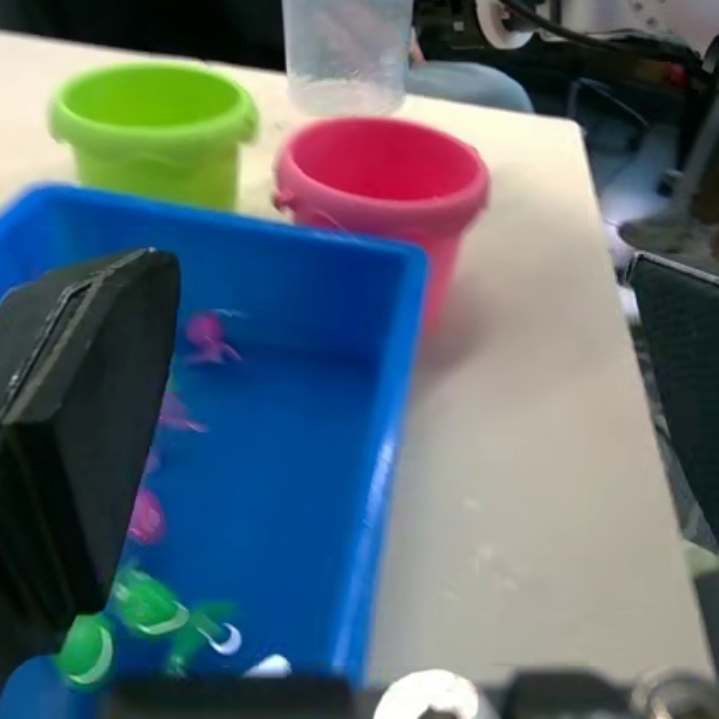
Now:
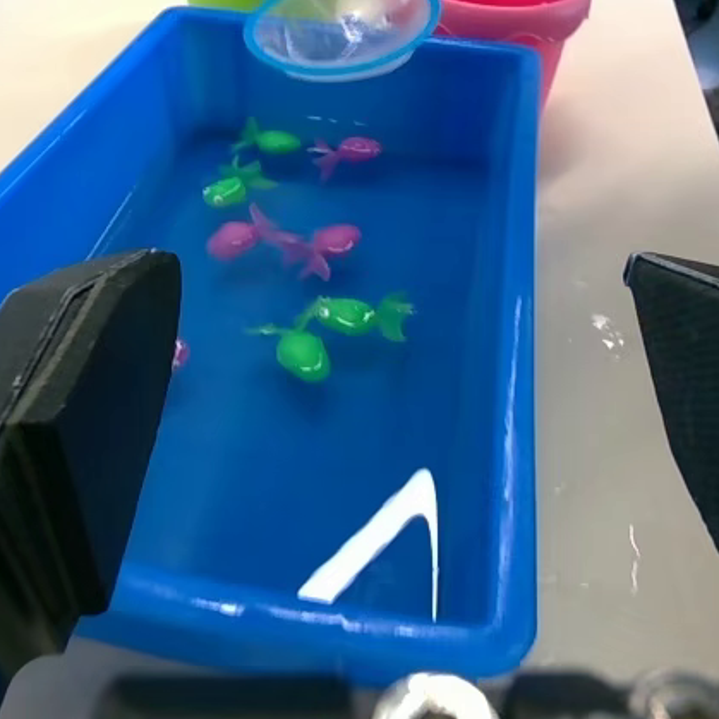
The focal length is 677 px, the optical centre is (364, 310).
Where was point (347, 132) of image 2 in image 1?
[221, 321]
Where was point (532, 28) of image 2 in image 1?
[422, 224]
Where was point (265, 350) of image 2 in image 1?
hidden
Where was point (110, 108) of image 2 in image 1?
out of view
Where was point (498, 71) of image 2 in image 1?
[383, 268]
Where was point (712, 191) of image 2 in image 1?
[618, 380]
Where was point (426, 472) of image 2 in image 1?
out of view
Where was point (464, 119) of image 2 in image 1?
[349, 313]
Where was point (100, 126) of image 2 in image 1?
out of view
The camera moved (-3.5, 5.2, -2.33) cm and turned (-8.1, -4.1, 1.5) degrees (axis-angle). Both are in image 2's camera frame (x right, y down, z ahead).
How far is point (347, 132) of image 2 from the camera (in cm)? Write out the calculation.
Same point in image 1: (221, 321)
Lens distortion: small
Corrected for the turn = (221, 321) rotated by (8.1, 4.1, -1.5) degrees = (269, 228)
Parallax in y = 228 - 132 = 96 px
Pixels from centre = 228 - 310 = -82 px
Depth = (focal length * move down - pixels from centre * move ahead) / parallax = (677 * 5.2 - (-82) * (-2.33)) / 96 = (3520.4 - 191.06) / 96 = 3329.34 / 96 = 34.7 cm
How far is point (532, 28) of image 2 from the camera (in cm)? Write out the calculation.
Same point in image 1: (422, 224)
Lens distortion: small
Corrected for the turn = (422, 224) rotated by (8.1, 4.1, -1.5) degrees = (470, 121)
Parallax in y = 121 - 28 = 93 px
Pixels from centre = 121 - 310 = -189 px
Depth = (focal length * move down - pixels from centre * move ahead) / parallax = (677 * 5.2 - (-189) * (-2.33)) / 93 = (3520.4 - 440.37) / 93 = 3080.03 / 93 = 33.1 cm
